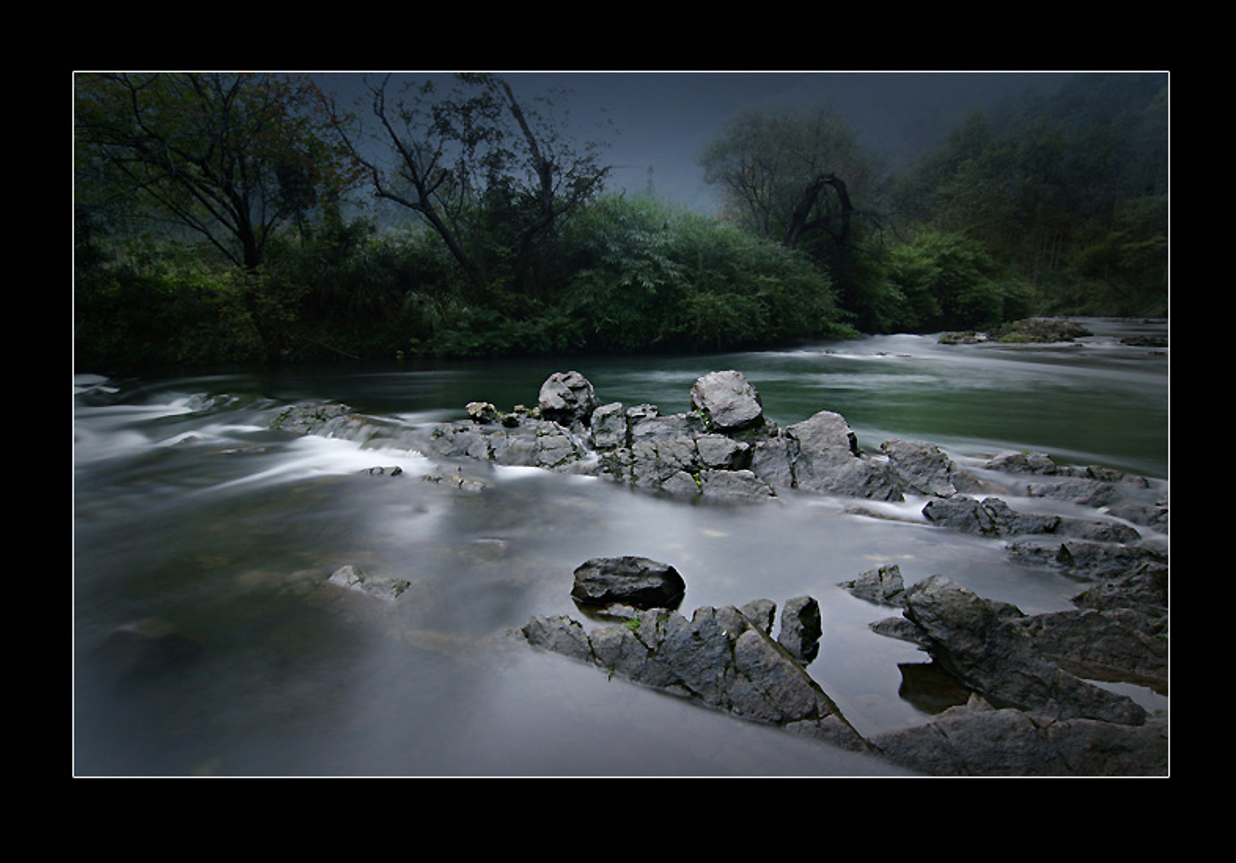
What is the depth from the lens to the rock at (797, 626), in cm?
246.9
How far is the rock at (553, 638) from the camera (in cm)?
249.2
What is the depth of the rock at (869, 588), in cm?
294.3
